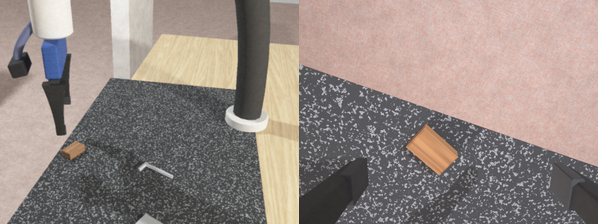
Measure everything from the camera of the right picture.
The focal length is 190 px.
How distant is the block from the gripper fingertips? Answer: 5.6 cm.
